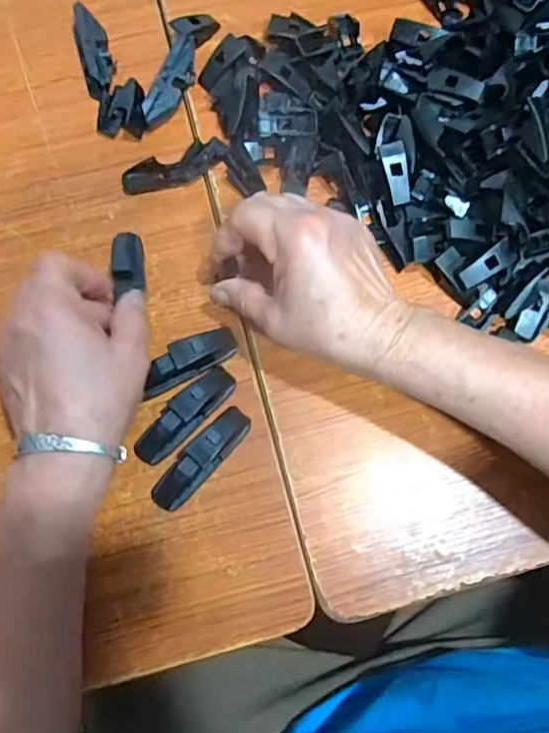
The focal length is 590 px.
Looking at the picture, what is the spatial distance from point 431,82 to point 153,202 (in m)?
0.21

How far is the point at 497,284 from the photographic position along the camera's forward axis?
1.313 feet

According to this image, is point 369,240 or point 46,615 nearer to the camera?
point 46,615

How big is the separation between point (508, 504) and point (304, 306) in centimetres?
18.5

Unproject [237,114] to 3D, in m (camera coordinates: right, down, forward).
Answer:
(-0.026, -0.179, 0.431)

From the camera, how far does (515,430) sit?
0.30m

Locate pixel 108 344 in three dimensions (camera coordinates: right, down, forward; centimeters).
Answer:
(-9.1, -1.2, 33.0)

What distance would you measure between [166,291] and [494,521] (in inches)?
10.39

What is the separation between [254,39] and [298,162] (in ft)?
0.37

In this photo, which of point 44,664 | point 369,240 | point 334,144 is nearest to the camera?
point 44,664

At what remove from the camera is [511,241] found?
1.278ft

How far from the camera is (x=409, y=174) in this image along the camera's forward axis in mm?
403

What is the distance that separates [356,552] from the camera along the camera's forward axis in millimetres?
361

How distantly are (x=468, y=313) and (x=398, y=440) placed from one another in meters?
0.10

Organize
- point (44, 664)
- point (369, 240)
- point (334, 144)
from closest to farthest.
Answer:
point (44, 664), point (369, 240), point (334, 144)

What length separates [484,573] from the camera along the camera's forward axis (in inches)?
13.98

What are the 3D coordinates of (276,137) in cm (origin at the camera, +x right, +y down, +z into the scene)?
(0.2, -16.4, 43.3)

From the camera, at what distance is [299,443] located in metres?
0.38

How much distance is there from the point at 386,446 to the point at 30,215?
299mm

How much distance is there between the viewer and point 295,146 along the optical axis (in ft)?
1.41

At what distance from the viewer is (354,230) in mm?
340

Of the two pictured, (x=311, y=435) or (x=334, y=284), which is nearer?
(x=334, y=284)

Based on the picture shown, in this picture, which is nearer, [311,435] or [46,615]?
[46,615]
